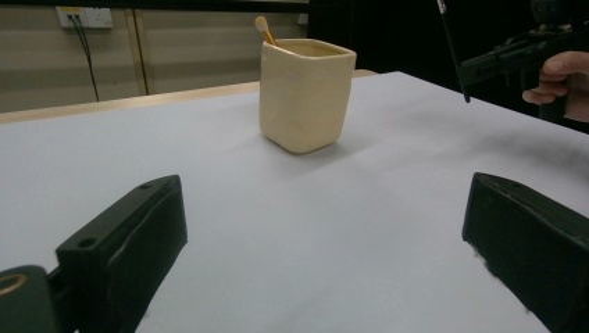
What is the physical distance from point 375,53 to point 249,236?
1.412 metres

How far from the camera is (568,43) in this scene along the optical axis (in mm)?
312

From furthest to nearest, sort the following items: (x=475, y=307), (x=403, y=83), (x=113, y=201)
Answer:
(x=403, y=83) > (x=113, y=201) > (x=475, y=307)

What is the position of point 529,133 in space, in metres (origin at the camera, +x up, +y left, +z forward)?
(0.051, -0.369, 0.469)

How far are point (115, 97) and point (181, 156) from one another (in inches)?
49.82

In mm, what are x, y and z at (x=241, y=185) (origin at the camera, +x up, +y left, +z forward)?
(-18, 52, 290)

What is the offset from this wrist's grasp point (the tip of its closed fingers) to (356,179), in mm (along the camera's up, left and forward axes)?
(-6, -55, 204)

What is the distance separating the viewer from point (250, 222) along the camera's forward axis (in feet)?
0.815

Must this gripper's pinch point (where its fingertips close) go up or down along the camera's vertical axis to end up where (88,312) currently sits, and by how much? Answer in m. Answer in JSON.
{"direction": "down", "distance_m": 0.021}

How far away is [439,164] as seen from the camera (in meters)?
0.361

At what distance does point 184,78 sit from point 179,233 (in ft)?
5.238

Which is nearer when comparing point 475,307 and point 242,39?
point 475,307

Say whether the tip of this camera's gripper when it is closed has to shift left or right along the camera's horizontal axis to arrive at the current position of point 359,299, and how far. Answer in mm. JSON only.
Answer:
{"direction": "right", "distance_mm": 33}

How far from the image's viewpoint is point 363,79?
63.5 cm

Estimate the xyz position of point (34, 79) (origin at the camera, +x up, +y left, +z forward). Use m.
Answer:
(0.322, 0.968, 1.110)

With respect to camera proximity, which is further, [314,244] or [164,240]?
[314,244]

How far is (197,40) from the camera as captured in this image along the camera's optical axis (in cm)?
147.2

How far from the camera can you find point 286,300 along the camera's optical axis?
0.193 meters

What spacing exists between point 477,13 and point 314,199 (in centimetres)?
112.0

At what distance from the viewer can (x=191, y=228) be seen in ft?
0.778

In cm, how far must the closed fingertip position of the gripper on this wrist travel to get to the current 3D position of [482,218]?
5.3

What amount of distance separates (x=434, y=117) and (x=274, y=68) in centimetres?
30.7

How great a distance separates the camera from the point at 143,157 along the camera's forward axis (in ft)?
1.026

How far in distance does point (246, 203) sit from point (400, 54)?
1.287 m

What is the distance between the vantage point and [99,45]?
1210 millimetres

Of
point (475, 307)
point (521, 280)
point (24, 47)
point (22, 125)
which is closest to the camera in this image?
point (521, 280)

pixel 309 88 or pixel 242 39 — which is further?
pixel 242 39
